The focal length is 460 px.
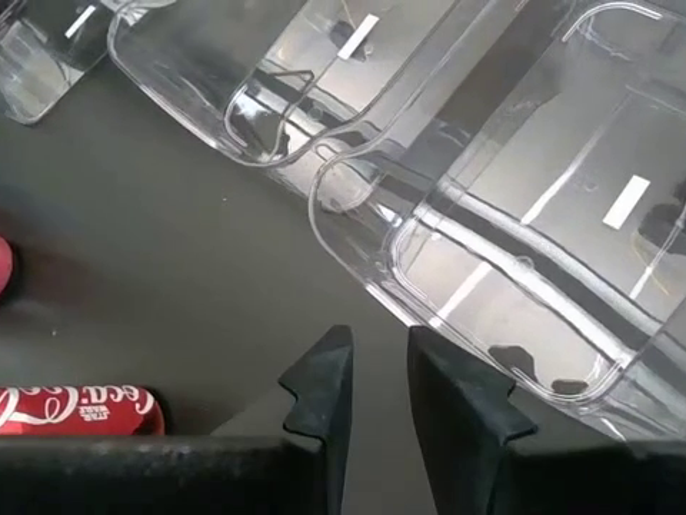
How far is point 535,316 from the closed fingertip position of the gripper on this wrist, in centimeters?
18.8

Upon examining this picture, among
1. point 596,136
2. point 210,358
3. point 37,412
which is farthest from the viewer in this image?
point 210,358

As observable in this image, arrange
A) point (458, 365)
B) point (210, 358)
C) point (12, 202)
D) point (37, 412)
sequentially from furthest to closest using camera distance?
1. point (12, 202)
2. point (210, 358)
3. point (37, 412)
4. point (458, 365)

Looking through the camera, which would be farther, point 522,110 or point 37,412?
point 522,110

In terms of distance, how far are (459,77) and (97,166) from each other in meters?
0.312

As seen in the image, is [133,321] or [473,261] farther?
[133,321]

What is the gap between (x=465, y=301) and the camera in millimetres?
281

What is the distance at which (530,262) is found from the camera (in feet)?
0.905

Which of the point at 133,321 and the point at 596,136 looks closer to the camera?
the point at 596,136

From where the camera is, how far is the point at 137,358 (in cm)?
34.5

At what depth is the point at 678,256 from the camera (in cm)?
25.5

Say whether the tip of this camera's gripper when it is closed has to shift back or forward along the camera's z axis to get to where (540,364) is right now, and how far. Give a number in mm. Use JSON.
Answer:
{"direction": "forward", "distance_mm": 151}

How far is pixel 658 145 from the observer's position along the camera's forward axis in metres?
0.271

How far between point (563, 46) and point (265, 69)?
22.0cm

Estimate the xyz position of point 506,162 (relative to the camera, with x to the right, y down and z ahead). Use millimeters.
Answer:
(104, -60, 297)

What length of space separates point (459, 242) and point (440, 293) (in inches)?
1.36

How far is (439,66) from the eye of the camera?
1.092ft

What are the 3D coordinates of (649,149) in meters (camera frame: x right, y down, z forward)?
(0.179, -0.063, 0.271)

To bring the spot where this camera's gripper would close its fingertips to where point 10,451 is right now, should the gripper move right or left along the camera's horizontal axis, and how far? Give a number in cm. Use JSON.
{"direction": "left", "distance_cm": 3.4}

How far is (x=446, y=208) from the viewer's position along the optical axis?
11.85 inches

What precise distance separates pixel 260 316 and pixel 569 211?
208 mm

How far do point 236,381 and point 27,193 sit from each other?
11.24 inches

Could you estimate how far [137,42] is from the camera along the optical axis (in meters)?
0.434

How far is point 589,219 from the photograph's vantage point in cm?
27.2

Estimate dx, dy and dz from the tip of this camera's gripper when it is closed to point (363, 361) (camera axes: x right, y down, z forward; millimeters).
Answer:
(4, 46, 182)

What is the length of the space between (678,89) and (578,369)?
176mm

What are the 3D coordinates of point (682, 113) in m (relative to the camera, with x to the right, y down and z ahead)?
(0.197, -0.083, 0.270)
